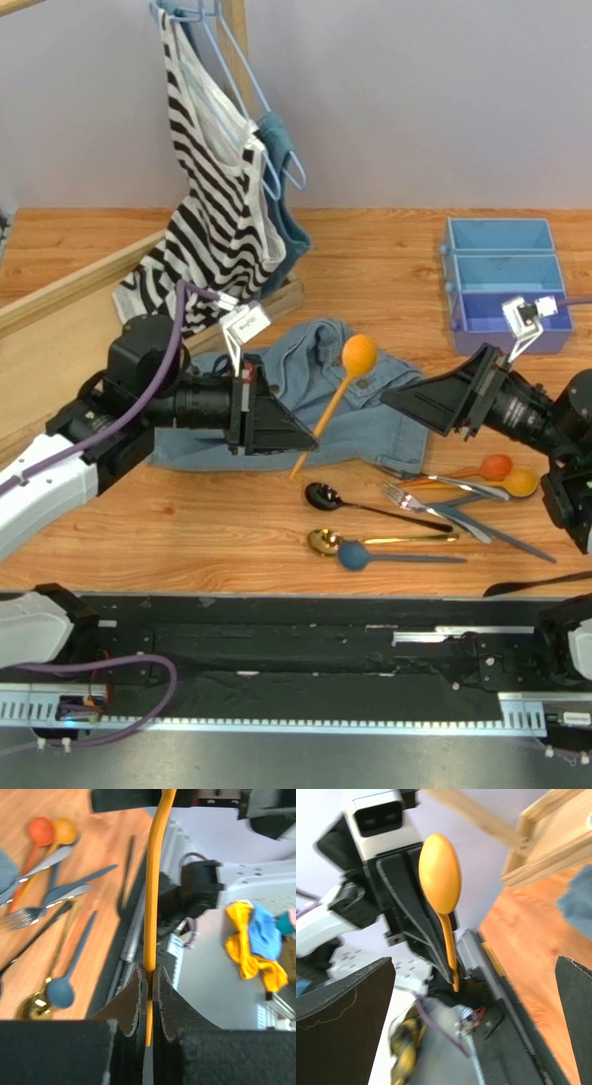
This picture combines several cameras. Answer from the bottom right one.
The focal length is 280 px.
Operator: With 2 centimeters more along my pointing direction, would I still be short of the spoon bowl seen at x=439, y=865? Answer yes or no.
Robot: yes
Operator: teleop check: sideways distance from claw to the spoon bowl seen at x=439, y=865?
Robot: 18 millimeters left
